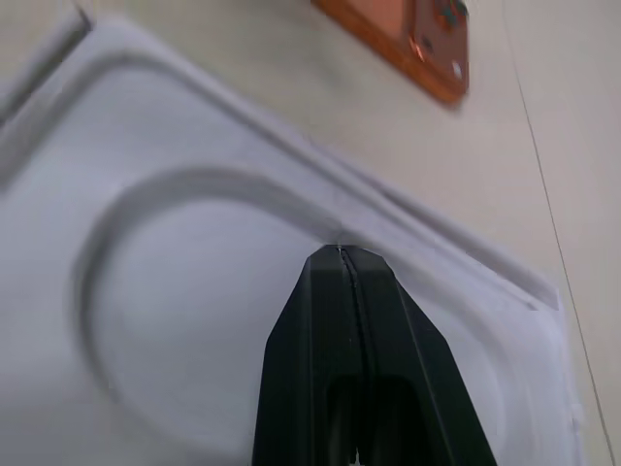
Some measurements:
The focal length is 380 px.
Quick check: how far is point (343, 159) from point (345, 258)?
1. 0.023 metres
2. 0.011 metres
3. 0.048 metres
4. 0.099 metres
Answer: 3.
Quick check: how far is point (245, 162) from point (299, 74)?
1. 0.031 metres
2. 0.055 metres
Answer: 2.
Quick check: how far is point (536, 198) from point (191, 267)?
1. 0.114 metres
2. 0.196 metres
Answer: 2.
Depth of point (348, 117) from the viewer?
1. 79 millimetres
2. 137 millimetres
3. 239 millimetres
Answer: 2.
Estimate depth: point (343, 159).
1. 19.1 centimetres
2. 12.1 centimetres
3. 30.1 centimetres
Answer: 2.
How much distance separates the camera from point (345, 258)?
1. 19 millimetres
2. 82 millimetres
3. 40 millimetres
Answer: 2.
